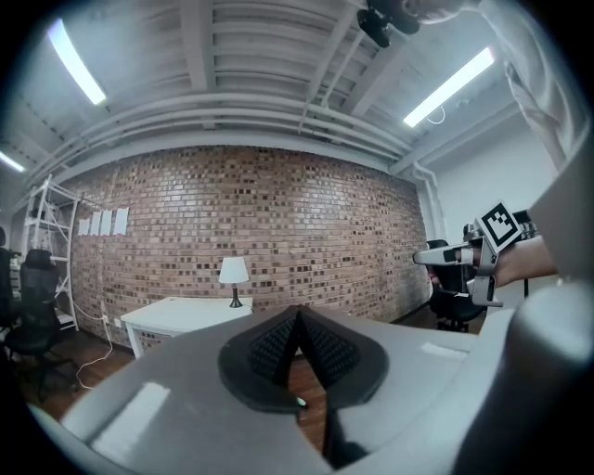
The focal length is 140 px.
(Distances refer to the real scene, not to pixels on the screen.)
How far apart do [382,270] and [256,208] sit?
1.737m

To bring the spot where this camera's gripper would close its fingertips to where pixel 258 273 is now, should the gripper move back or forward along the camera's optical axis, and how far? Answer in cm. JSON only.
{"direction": "forward", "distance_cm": 114.6}

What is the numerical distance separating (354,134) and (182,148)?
2096mm

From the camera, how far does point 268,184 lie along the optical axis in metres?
1.423

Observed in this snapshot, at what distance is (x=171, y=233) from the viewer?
108.0cm

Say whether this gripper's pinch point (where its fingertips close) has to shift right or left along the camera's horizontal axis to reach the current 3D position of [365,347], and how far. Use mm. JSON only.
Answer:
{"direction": "right", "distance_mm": 23}

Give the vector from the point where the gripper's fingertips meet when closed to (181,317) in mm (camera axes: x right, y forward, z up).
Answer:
(-705, 526, -440)

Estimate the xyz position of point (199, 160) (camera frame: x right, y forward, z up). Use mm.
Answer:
(-1074, 1252, 840)

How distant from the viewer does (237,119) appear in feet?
3.924

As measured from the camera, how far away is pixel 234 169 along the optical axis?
1.346 meters

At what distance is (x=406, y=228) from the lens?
1939 mm

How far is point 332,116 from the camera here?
1.237 m

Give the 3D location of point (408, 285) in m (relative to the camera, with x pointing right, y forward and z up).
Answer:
(1.761, 1.782, -0.763)

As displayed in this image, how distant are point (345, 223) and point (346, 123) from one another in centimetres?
132.3

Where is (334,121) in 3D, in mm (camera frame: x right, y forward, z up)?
(494, 1472, 1500)

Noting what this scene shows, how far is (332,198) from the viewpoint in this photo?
160.8cm

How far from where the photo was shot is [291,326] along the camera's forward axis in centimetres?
9.4

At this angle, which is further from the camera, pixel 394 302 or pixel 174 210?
pixel 394 302

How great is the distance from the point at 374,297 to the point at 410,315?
3.337 feet

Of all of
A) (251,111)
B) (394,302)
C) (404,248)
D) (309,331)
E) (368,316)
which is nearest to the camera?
(309,331)

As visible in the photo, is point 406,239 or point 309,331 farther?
point 406,239

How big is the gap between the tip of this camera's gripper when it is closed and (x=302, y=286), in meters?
1.310

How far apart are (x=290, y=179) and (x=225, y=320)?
1.429 metres

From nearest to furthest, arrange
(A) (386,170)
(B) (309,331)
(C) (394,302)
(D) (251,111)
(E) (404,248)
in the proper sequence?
(B) (309,331) < (D) (251,111) < (C) (394,302) < (E) (404,248) < (A) (386,170)

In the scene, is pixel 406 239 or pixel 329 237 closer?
pixel 329 237

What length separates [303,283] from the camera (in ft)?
4.433

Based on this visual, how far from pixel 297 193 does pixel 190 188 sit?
113.2 centimetres
